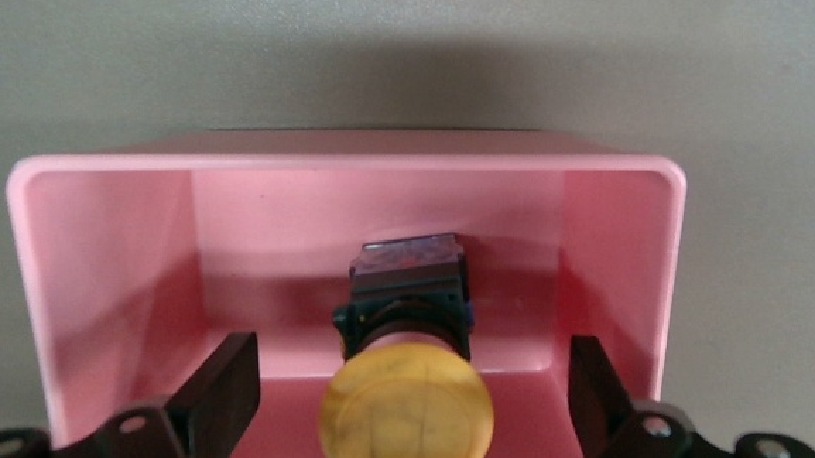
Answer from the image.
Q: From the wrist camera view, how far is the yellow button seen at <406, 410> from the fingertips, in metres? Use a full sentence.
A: The gap from the gripper tips to the yellow button seen at <406, 410> is around 0.05 metres.
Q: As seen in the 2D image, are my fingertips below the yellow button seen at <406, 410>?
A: No.
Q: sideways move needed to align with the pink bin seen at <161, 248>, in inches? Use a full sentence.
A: The sideways correction needed to align the end effector with the pink bin seen at <161, 248> is 3 inches left.
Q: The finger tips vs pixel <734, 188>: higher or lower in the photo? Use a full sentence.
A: In the photo, the finger tips appear lower than pixel <734, 188>.
